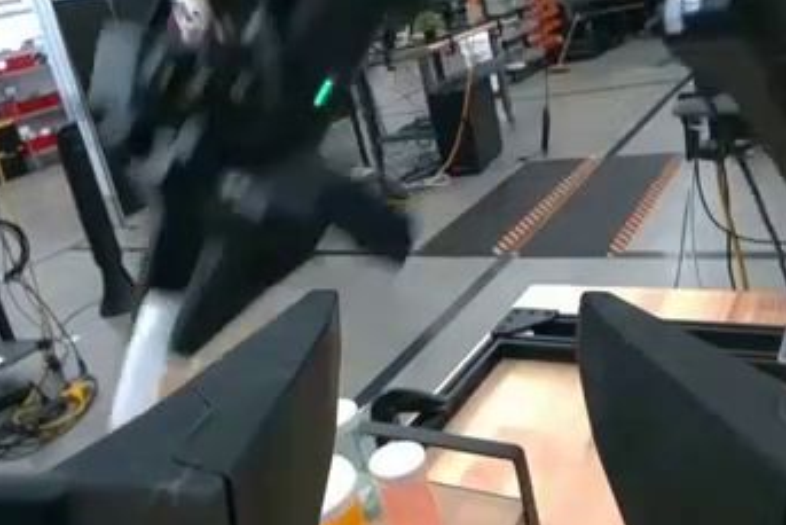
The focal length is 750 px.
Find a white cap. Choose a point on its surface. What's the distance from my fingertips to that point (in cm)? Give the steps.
Where the fingertips would meet: pixel (462, 322), depth ≈ 11.0 cm
White cap: pixel (395, 464), depth ≈ 34.1 cm
Ahead = object depth − fingertip depth = 34.1 − 11.0 = 23.1 cm
Right of the fingertips ≈ -0.9 cm
Down from the fingertips ≈ 10.6 cm
Straight-line distance = √(ahead² + right² + down²) = √(23.1² + (-0.9)² + 10.6²) = 25.4 cm
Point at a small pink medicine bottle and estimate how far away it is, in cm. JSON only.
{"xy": [411, 510], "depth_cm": 34.1}
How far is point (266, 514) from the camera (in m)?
0.069
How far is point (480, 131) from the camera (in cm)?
468.1
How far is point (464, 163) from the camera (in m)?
4.665
